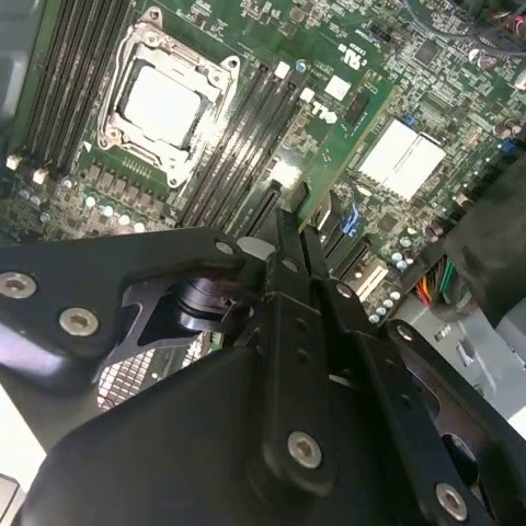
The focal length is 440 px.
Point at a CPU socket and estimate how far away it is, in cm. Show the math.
Pixel: (169, 98)
Endpoints: (115, 70), (221, 129)
Size in the image = √((221 − 115)² + (129 − 70)²) = 121 px
Real size ≈ 7.8 cm
Distance from the camera = focal length × real size / size in the image = 440 × 7.8 / 121 = 28.4 cm
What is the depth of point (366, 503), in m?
0.068
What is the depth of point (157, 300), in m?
0.104
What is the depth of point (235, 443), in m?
0.069
